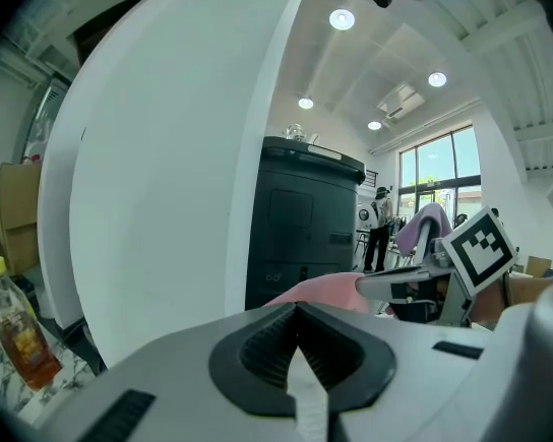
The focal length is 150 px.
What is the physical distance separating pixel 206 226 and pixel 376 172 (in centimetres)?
732.6

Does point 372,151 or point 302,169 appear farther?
point 372,151

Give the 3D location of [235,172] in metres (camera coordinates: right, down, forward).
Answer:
(-0.032, -0.038, 0.117)

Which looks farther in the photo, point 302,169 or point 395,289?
point 302,169

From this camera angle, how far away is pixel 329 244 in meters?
0.564

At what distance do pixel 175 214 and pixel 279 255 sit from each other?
17.45 inches

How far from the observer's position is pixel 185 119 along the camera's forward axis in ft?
0.364

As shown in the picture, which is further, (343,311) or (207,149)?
(207,149)

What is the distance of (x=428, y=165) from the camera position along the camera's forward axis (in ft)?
11.723

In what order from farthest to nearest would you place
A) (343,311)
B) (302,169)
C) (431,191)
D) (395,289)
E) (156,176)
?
(431,191), (302,169), (395,289), (156,176), (343,311)

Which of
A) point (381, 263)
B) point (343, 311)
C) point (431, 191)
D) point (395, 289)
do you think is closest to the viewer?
point (343, 311)

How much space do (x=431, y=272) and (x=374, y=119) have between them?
6.914 meters

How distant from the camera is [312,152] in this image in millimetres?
477

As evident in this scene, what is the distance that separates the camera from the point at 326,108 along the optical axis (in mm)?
4869

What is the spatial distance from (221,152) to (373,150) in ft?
23.769

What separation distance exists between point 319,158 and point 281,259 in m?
0.379

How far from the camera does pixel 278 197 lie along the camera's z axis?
52.5 cm

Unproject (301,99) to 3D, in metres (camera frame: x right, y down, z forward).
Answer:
(0.746, -4.098, 4.316)

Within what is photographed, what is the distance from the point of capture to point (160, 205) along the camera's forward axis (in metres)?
0.112

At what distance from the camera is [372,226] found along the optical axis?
2050 millimetres

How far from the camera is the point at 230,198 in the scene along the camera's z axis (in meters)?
0.117

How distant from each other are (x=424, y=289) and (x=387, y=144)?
6985 mm

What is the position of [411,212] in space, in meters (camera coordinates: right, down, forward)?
(4.763, -0.314, 4.286)
